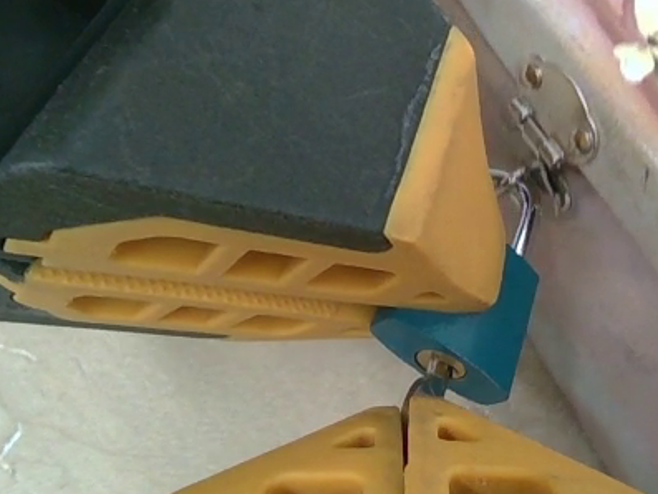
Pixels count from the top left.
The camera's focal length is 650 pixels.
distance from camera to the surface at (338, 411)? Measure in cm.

16.3cm

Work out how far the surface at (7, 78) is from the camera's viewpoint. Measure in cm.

6.3cm

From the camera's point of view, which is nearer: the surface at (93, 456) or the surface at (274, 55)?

the surface at (274, 55)

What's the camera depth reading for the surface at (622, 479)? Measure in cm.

14.7cm

